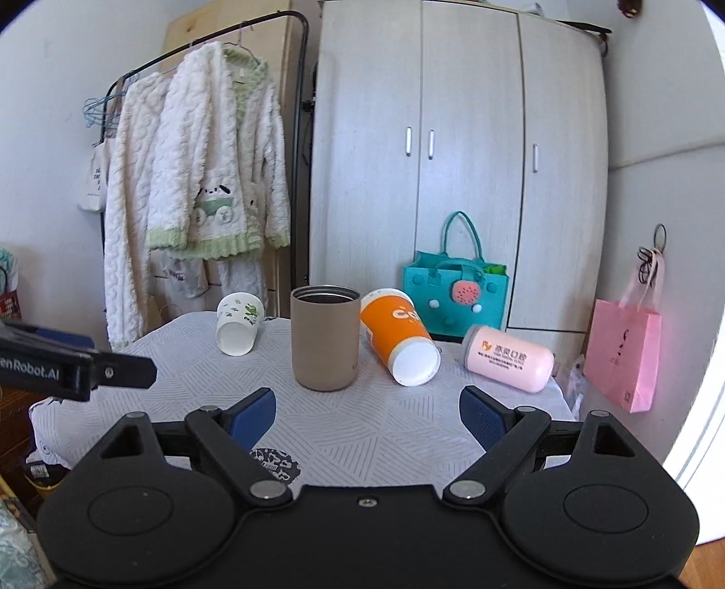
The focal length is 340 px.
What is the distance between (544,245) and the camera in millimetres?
1000

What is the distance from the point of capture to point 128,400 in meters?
0.29

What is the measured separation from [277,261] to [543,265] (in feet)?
3.18

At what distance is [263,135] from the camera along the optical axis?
0.89 metres

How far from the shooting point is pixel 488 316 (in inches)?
35.21

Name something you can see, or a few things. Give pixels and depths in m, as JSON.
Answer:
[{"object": "pink paper bag", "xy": [623, 354], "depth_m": 0.709}, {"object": "orange cup", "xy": [399, 338], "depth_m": 0.373}, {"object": "pink cup", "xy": [510, 358], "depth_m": 0.361}, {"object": "teal bag", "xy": [456, 290], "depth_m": 0.869}]

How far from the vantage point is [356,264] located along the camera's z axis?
1.09 meters

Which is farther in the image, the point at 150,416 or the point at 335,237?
the point at 335,237

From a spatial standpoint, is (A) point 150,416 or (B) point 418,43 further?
(B) point 418,43

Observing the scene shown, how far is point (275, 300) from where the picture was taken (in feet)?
4.22

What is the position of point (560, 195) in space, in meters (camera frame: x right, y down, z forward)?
(0.649, -0.399, 0.940)

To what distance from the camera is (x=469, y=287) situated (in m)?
0.86

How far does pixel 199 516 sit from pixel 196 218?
859 millimetres

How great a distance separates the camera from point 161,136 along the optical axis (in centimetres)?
61.8

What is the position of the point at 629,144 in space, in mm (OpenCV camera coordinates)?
(871, -565, 750)

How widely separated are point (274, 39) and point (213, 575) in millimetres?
1468

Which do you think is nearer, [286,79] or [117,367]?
[117,367]

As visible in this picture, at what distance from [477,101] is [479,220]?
1.327 feet
